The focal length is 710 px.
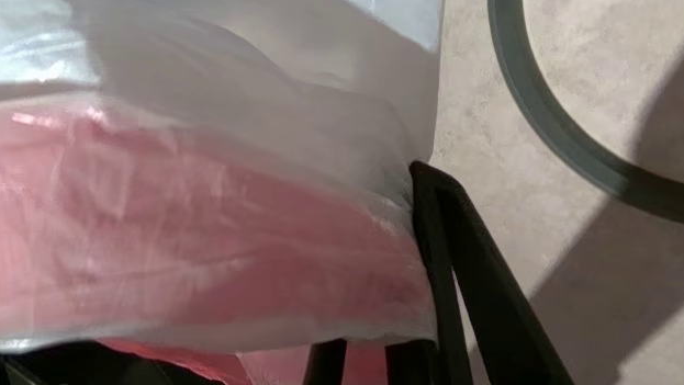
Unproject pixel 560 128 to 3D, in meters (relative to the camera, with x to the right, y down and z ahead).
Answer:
(0.126, -0.037, 0.408)

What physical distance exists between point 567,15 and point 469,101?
81 mm

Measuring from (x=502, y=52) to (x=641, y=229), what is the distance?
138 mm

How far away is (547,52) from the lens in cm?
39.2

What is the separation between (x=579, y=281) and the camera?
471 millimetres

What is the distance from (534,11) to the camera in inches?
15.07

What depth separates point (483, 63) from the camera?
0.413 meters

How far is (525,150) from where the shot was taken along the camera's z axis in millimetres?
434

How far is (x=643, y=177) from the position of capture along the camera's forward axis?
1.311 feet

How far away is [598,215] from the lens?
0.432 m

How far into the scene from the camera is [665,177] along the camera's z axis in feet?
1.293

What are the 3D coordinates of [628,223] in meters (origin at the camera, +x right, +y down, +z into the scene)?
(0.173, 0.019, 0.424)

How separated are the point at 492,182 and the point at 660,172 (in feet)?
0.342
